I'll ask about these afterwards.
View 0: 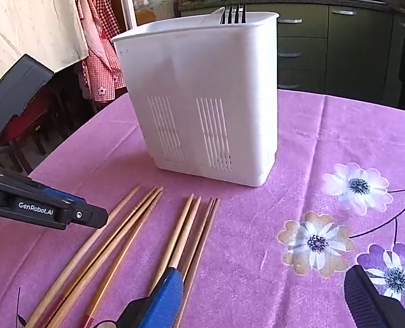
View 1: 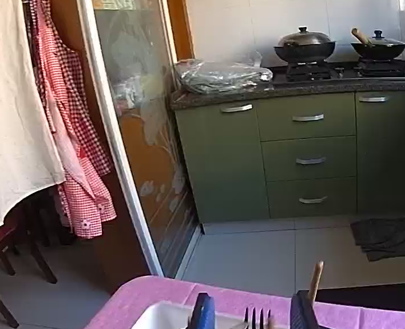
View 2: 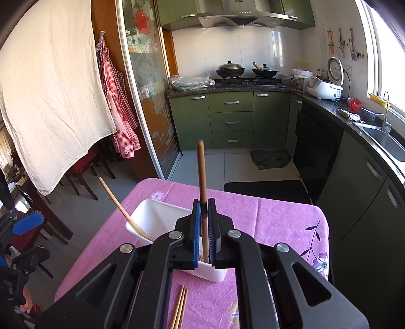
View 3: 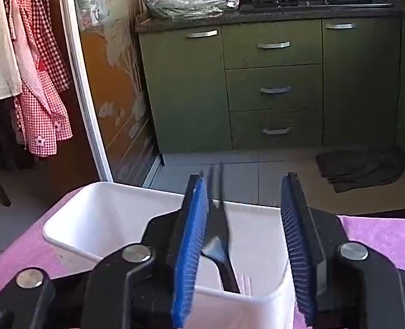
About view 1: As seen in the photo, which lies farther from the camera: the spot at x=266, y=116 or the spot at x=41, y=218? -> the spot at x=41, y=218
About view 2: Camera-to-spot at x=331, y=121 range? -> 67.0 cm
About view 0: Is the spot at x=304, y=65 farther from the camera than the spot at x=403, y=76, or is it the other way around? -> the spot at x=304, y=65
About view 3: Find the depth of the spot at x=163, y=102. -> 175.6 cm
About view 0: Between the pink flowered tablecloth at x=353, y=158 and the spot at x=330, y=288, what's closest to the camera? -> the spot at x=330, y=288
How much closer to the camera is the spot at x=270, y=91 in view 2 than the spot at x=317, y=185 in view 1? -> 41.5 cm
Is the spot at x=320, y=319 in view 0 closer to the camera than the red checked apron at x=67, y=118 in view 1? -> yes
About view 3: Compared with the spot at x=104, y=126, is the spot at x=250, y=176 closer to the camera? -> no
